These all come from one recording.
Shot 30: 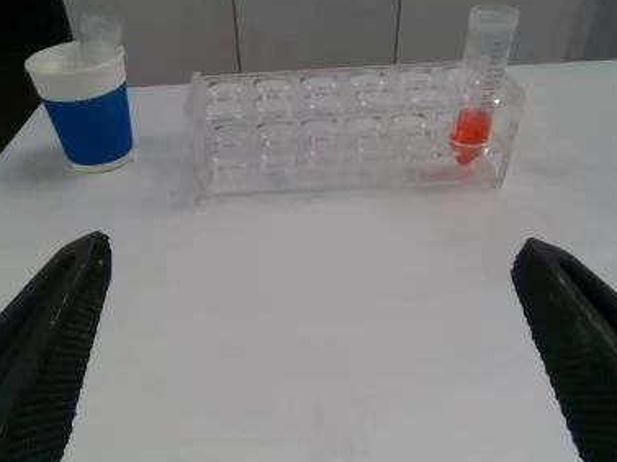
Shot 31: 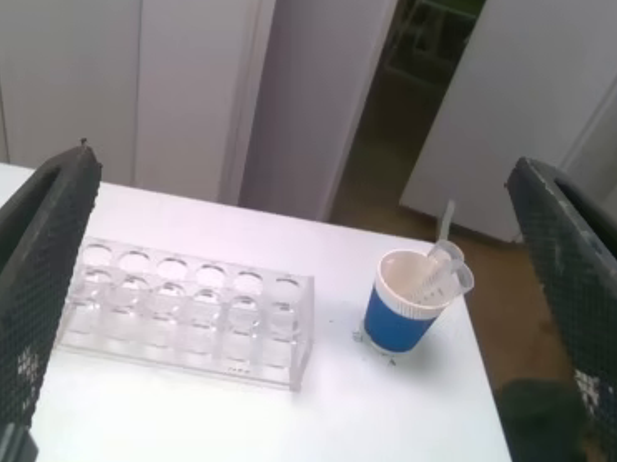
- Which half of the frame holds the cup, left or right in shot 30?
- Left
